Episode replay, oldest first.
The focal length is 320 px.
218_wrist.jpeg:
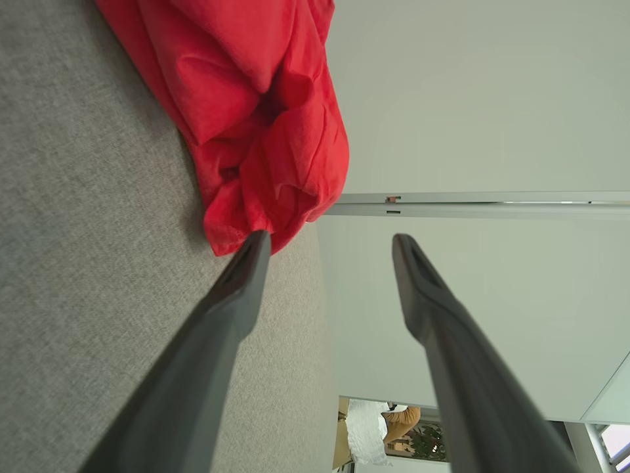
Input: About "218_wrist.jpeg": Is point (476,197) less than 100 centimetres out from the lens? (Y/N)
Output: Y
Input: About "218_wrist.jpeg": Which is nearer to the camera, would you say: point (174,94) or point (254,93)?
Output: point (174,94)
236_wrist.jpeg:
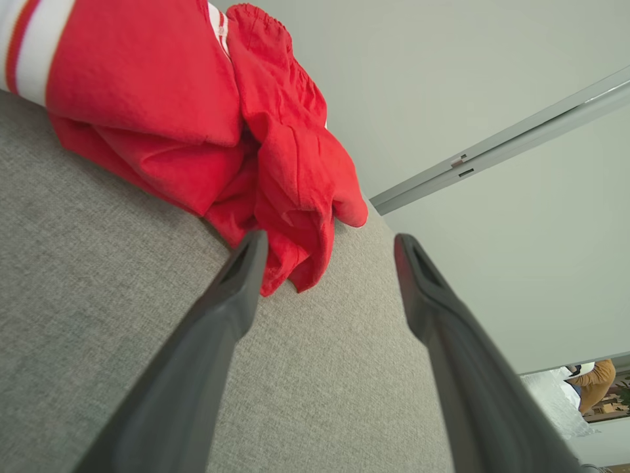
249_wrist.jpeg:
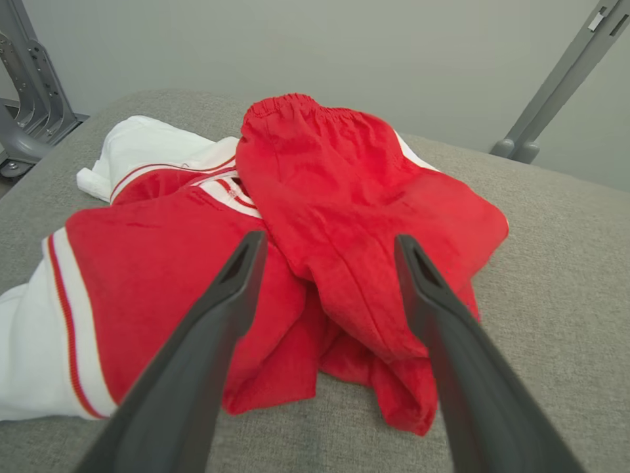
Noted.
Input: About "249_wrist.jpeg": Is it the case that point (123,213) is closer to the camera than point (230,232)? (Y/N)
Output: Y
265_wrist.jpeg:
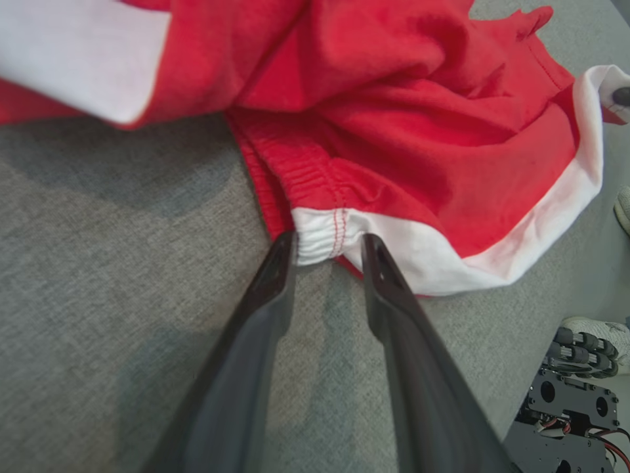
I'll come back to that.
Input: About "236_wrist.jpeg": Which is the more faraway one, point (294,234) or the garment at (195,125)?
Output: point (294,234)
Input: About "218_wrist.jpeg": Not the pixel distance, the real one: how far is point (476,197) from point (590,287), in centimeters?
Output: approximately 36.0 centimetres
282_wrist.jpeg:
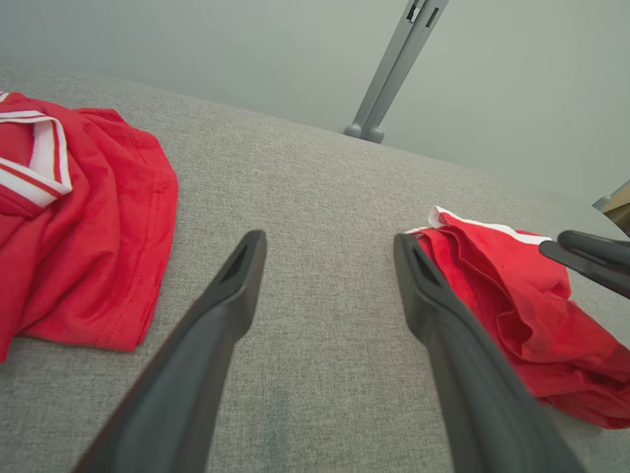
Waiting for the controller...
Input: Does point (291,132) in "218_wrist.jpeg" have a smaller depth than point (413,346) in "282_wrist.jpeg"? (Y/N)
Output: Y
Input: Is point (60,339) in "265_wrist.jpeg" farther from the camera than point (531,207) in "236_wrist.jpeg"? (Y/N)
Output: N
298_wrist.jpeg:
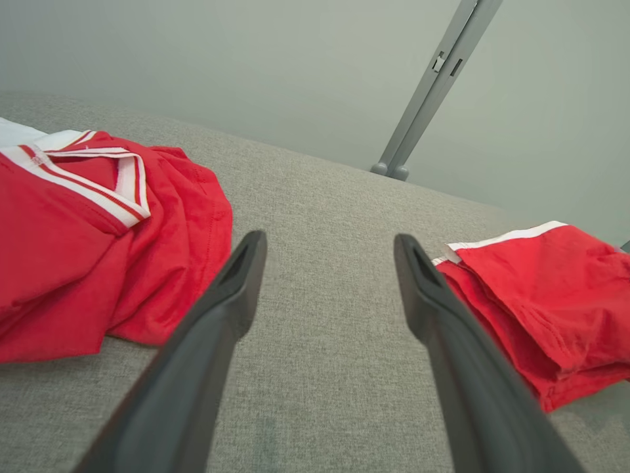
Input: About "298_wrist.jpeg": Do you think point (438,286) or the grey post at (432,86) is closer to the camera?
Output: point (438,286)
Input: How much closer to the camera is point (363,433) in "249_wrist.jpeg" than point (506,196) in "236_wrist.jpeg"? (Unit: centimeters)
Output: 53.4 centimetres
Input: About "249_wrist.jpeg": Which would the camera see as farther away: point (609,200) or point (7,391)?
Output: point (609,200)
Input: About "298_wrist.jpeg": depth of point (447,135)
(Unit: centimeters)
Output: approximately 68.0 centimetres
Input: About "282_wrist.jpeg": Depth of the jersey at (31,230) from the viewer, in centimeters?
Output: approximately 14.9 centimetres
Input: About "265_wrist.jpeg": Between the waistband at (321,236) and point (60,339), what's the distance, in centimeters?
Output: approximately 7.9 centimetres
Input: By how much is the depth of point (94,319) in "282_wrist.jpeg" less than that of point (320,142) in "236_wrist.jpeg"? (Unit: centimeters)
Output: 3.9 centimetres
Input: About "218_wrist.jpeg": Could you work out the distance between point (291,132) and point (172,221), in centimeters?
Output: approximately 6.8 centimetres
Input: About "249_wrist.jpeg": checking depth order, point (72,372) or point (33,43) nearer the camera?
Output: point (72,372)
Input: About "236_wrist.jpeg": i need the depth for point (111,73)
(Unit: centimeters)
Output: approximately 11.2 centimetres
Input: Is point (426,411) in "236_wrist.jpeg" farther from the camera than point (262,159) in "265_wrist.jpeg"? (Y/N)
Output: Y
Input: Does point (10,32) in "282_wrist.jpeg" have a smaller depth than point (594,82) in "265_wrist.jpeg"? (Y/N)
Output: N
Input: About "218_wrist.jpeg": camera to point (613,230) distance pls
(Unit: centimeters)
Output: approximately 61.7 centimetres
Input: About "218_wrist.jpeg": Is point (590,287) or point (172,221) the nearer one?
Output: point (172,221)
